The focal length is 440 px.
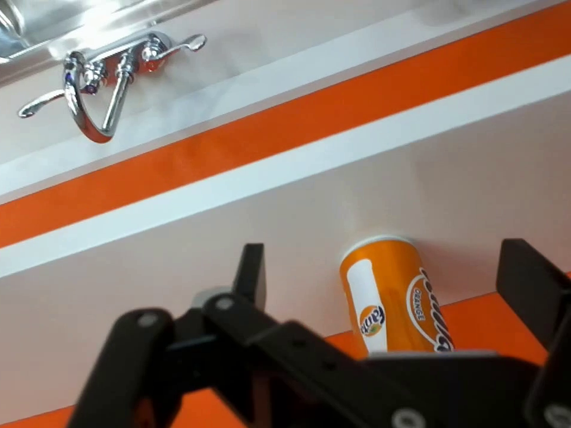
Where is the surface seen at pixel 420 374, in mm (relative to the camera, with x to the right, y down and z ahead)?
(29, 34, 91)

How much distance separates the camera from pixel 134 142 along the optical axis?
70.4 cm

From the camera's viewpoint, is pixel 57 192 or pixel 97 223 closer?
pixel 97 223

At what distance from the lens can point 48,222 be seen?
66.9 centimetres

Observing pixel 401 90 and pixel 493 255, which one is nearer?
pixel 493 255

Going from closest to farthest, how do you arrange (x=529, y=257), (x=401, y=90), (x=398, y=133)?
(x=529, y=257) < (x=398, y=133) < (x=401, y=90)

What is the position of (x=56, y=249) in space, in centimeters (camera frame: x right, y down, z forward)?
(-13.9, 2.2, 27.0)

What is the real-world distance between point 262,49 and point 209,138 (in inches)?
6.66

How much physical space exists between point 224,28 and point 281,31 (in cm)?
8.7

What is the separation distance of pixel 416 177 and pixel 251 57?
0.53 m

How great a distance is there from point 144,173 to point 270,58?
0.27m

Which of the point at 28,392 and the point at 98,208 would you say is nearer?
the point at 28,392

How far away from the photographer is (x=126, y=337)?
103mm

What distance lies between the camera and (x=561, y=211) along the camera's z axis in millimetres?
294

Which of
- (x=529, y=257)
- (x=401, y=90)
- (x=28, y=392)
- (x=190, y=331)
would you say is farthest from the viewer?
(x=401, y=90)

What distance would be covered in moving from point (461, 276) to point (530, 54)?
15.38 inches

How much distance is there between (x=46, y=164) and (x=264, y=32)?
0.42 metres

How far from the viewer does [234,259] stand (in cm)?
28.6

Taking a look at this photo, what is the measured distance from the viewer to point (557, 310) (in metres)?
0.12

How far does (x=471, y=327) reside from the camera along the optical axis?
358mm

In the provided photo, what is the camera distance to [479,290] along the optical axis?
14.17 inches

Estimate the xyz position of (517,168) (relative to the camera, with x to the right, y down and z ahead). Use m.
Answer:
(0.139, -0.027, 0.256)

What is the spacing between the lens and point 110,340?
0.337 ft
